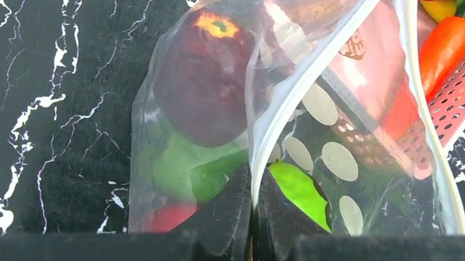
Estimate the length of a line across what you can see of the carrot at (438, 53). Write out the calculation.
True span ≈ 4.2 cm
Edges: (424, 43), (456, 66)
Span in pixels = √((456 - 424)² + (66 - 43)²) = 39 px
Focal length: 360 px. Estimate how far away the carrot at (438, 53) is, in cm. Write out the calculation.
Distance from the camera = focal length · true span / span in pixels = 360 · 4.2 / 39 = 38.8 cm
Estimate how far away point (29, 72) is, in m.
0.29
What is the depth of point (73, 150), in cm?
29.5
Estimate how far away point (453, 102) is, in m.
0.35
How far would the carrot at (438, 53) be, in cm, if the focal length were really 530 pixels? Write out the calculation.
Distance from the camera = focal length · true span / span in pixels = 530 · 4.2 / 39 = 57.1 cm
